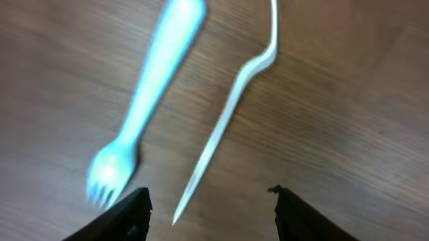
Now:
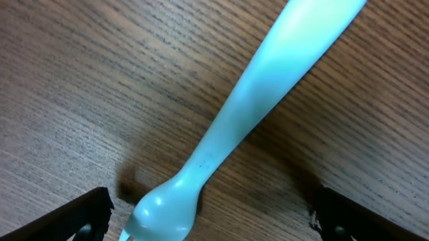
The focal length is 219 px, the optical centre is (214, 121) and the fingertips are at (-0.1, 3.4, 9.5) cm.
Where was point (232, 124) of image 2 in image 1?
[146, 97]
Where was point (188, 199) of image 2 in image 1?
[129, 149]
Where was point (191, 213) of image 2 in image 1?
[131, 160]
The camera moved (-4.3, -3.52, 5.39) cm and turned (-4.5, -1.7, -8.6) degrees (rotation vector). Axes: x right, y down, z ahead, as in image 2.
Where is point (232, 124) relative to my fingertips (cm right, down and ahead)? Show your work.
In image 1: (146, 97)
Lens distortion: small
Without the rotation = (146, 97) rotated by (4.5, 1.7, 8.6) degrees = (158, 70)
Shift in x = 158 − 232 = -74 px
Pixels from centre = 158 − 214 = -56 px
Depth = (focal length × move right − pixels from centre × move ahead) / shift = (219 × (-4.3) − (-56) × 5.39) / (-74) = (-941.7 − (-301.84)) / (-74) = -639.86 / (-74) = 8.6 cm
Right of the camera = (x − centre x) × depth / focal length = (232 − 214) × 8.6 / 219 = 0.7 cm
Down from the camera = (y − centre y) × depth / focal length = (124 − 121) × 8.6 / 219 = 0.1 cm
Offset = (right, down, depth) − fingertips = (0.7, 0.1, 8.6) − (-0.1, 3.4, 9.5) = (0.8, -3.3, -0.9) cm
If I closed now, would that point be between the fingertips? no
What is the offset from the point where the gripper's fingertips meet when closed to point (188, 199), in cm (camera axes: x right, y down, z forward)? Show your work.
In image 1: (129, 149)
Lens distortion: small
Without the rotation = (129, 149) rotated by (4.5, 1.7, 8.6) degrees = (135, 119)
Shift in y = 119 − 199 = -80 px
Pixels from centre = 119 − 121 = -2 px
Depth = (focal length × move down − pixels from centre × move ahead) / shift = (219 × (-3.52) − (-2) × 5.39) / (-80) = (-770.88 − (-10.78)) / (-80) = -760.1 / (-80) = 9.5 cm
Right of the camera = (x − centre x) × depth / focal length = (188 − 214) × 9.5 / 219 = -1.1 cm
Down from the camera = (y − centre y) × depth / focal length = (199 − 121) × 9.5 / 219 = 3.4 cm
Offset = (right, down, depth) − fingertips = (-1.1, 3.4, 9.5) − (-0.1, 3.4, 9.5) = (-1.0, 0.0, 0.0) cm
If I closed now, would that point be between the fingertips? yes
